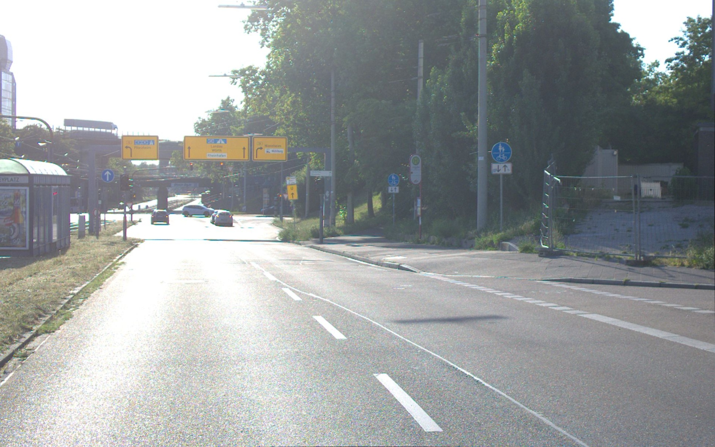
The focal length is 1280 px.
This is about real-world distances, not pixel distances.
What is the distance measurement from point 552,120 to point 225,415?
34.6 m

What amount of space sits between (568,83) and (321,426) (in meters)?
35.7

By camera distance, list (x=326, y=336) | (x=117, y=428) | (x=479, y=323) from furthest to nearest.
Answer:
(x=479, y=323) → (x=326, y=336) → (x=117, y=428)

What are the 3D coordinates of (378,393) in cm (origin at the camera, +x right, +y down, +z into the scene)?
(18, 138, 1020)

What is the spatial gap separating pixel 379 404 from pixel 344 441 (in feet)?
4.71

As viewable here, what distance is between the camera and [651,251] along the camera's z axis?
28209 millimetres

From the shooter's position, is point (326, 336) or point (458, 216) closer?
point (326, 336)

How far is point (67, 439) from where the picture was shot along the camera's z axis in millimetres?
8333

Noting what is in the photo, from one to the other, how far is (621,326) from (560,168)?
842 inches

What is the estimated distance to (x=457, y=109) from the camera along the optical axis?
5255 centimetres

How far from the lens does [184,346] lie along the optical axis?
13.8 meters

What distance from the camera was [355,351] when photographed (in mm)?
13213

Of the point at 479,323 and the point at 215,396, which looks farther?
the point at 479,323

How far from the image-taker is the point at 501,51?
47169 millimetres

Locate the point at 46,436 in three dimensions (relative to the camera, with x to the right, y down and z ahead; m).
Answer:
(-2.05, 1.43, 8.49)

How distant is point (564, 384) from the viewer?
10.6m

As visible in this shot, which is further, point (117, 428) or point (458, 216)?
point (458, 216)

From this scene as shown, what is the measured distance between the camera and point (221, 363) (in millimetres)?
12327

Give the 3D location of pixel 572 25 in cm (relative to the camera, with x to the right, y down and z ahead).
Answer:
(739, -654, 4349)

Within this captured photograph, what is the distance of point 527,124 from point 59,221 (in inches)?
621

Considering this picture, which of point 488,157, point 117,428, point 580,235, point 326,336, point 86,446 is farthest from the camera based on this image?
point 488,157

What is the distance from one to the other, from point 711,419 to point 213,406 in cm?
365

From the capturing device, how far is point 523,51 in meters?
45.5
